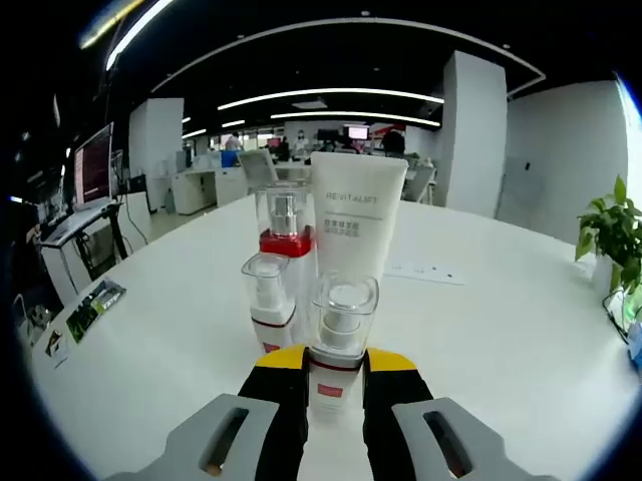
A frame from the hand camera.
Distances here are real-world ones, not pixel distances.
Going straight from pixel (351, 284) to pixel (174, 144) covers 5.04 metres.
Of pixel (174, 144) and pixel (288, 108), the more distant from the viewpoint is pixel (288, 108).
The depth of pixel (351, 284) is 0.09 metres.
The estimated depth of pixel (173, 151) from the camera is 3.10 metres.
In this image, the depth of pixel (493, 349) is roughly 0.19 metres.
